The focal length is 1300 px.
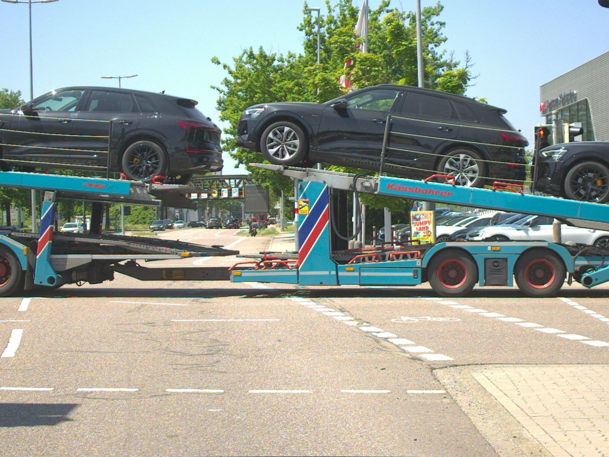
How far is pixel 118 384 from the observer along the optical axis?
1091cm

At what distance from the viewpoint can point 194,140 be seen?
71.6 ft

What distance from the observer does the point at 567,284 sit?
20.4 m

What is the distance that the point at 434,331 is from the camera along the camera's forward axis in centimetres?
1530

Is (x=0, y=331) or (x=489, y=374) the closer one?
(x=489, y=374)

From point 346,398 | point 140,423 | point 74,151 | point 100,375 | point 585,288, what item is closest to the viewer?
point 140,423

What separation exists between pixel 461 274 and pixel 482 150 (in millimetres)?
2007

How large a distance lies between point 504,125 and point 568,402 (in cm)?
1132

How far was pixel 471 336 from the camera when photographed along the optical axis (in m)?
14.7

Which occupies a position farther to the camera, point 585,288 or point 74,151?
point 74,151

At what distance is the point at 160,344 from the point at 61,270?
8.03 meters

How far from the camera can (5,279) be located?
2204 centimetres

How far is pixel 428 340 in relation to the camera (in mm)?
14345

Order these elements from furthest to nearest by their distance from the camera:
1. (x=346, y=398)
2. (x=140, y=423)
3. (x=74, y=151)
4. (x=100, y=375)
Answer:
1. (x=74, y=151)
2. (x=100, y=375)
3. (x=346, y=398)
4. (x=140, y=423)

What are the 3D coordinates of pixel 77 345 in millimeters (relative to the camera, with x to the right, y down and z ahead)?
(-2447, 1251, 14030)

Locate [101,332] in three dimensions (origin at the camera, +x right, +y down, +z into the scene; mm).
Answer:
(-2398, 1220, 15374)

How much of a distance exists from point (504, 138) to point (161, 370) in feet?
33.8

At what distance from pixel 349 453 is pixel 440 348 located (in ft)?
18.5

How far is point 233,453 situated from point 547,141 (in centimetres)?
1375

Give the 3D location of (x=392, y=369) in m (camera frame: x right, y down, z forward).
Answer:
(0.80, 1.28, 11.94)

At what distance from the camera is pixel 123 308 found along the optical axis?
62.1 ft

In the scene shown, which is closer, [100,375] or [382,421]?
[382,421]

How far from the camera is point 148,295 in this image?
71.2ft
